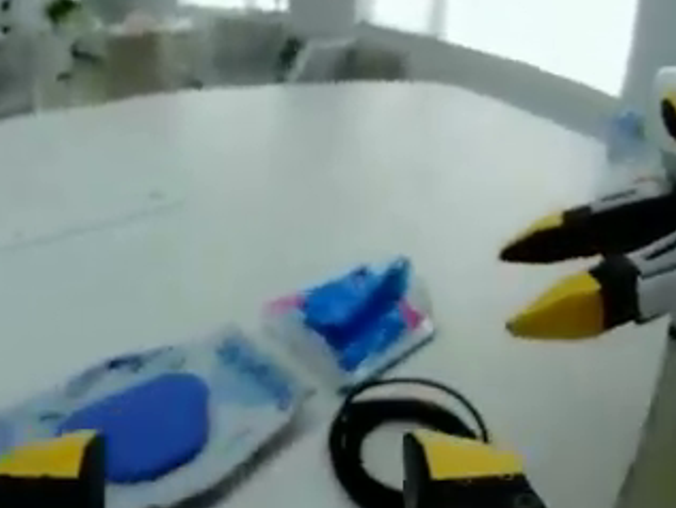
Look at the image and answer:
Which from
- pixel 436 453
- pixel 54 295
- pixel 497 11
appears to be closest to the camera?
pixel 436 453

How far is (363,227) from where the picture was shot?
57.3cm

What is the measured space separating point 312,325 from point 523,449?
195 mm

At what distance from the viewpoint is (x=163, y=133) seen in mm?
786

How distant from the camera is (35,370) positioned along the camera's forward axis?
10.99 inches

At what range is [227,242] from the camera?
488 mm

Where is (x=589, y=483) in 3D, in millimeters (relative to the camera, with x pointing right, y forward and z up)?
(204, 279, -173)

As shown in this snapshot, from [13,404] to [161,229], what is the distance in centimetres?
28.5

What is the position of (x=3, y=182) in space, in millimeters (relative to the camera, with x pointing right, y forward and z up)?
(-487, 528, 107)

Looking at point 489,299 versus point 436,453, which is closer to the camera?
point 436,453

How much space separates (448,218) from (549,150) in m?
0.763

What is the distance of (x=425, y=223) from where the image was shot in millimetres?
611

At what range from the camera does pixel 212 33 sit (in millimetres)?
2171

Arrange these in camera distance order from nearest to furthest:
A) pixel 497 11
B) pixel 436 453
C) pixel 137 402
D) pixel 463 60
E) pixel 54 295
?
pixel 436 453
pixel 137 402
pixel 54 295
pixel 497 11
pixel 463 60

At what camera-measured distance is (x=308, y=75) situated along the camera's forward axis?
1426mm

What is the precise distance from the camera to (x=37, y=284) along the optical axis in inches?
14.24

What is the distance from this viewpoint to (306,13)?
9.552ft

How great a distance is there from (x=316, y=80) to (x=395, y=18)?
4.577ft

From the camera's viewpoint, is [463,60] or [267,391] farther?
[463,60]

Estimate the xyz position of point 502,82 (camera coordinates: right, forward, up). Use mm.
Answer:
(922, 2222, 903)

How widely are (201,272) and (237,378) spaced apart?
0.153 m

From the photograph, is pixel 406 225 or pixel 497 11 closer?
pixel 406 225

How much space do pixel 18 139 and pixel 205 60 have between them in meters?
1.757
